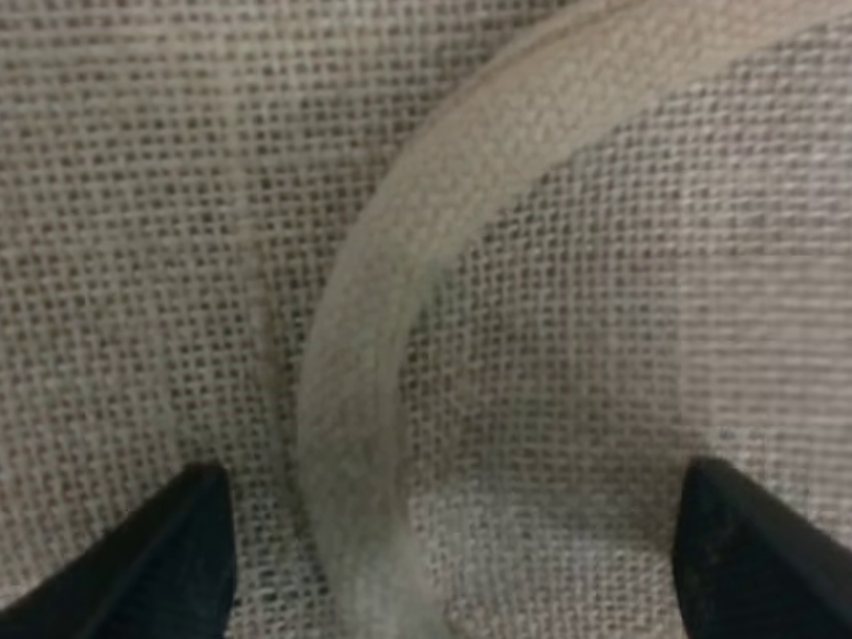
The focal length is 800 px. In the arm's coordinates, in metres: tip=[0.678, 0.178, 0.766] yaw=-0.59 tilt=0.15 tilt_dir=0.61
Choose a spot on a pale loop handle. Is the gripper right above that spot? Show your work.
Pale loop handle: pixel (593, 67)
Spot straight below the gripper: (453, 508)
Error right in the image ≈ 0.019 m
Error up in the image ≈ 0.065 m
Image right, in the arm's axes = (cos(yaw), sin(yaw)) = (cos(-0.59), sin(-0.59)) = (0.831, -0.556)
Image up, in the arm's axes = (-sin(yaw), cos(yaw)) = (0.556, 0.831)
Move = error right × image right + error up × image up = 0.019 × (0.831, -0.556) + 0.065 × (0.556, 0.831) = (0.052, 0.043) m
Target = tip + move = (0.678, 0.178) + (0.052, 0.043) = (0.730, 0.221) m
Length of the move = √(0.052² + 0.043²) = 0.067 m
Lined up (within 0.02 m)? 0.067 ≥ 0.02, so no
